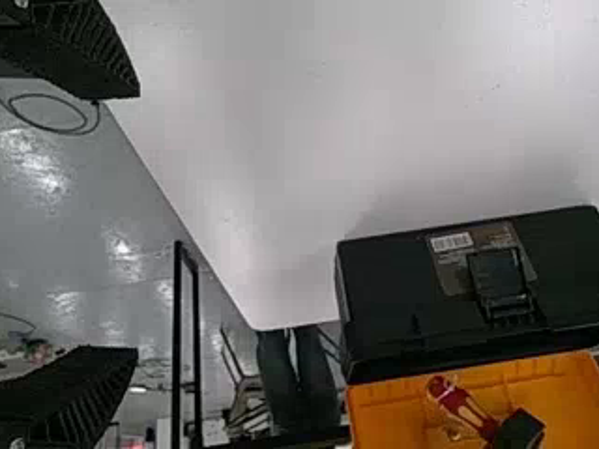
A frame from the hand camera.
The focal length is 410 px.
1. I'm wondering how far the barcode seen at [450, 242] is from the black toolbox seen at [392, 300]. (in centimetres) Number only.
10.8
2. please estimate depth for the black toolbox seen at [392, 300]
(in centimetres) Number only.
45.7
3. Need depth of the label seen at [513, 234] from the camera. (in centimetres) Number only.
49.3
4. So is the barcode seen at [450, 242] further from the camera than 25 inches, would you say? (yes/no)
No.
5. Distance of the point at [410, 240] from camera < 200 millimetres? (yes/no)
No.
